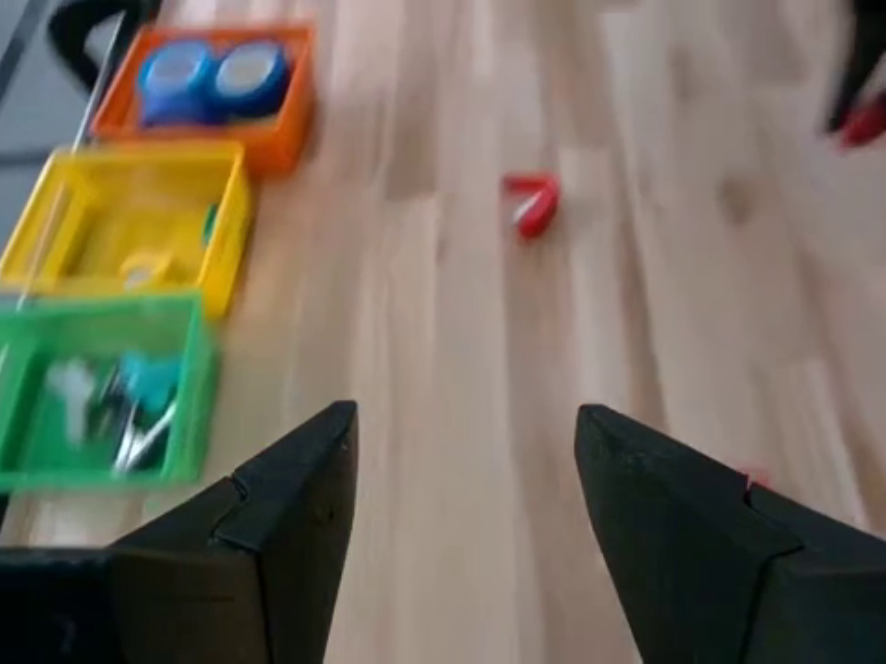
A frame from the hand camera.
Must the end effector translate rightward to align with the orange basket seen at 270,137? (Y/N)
N
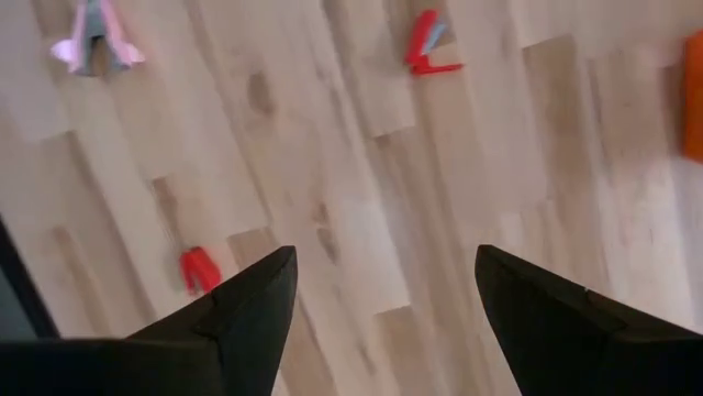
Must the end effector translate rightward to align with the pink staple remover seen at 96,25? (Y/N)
N
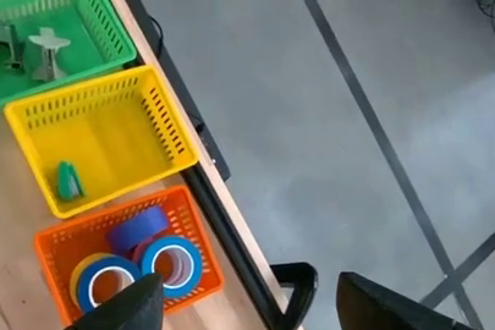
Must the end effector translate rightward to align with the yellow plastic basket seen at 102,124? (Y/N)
N
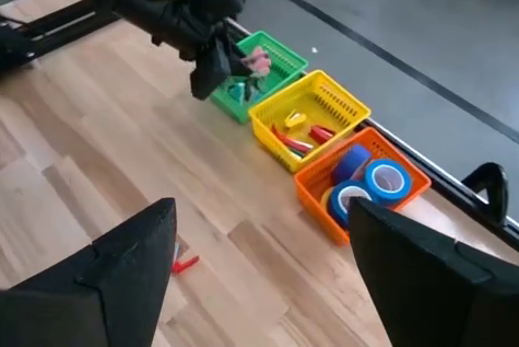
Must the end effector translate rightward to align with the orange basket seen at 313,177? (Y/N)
Y
